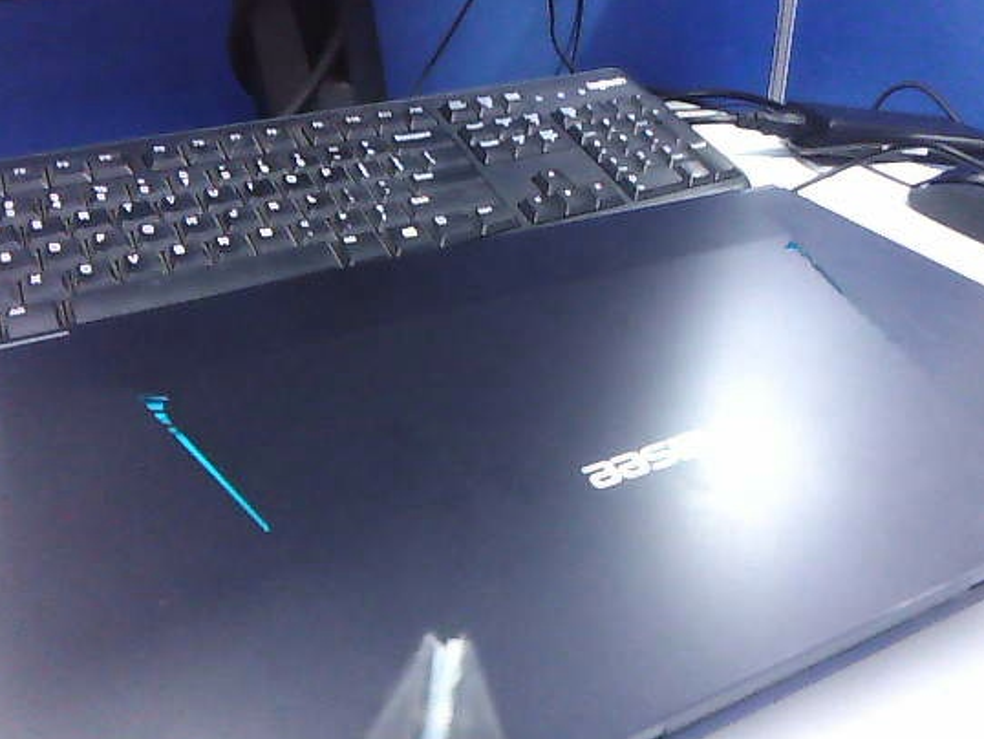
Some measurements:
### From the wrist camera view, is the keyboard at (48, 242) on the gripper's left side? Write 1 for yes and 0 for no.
1

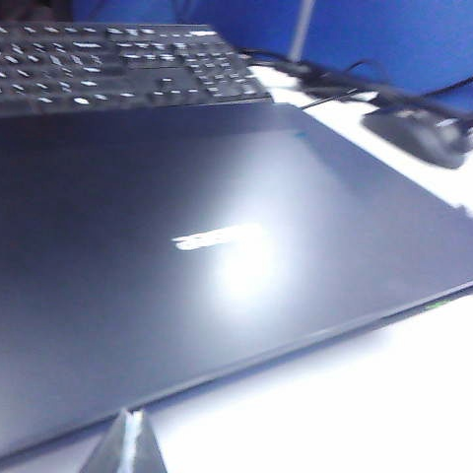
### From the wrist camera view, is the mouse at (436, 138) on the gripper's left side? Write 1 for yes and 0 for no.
0

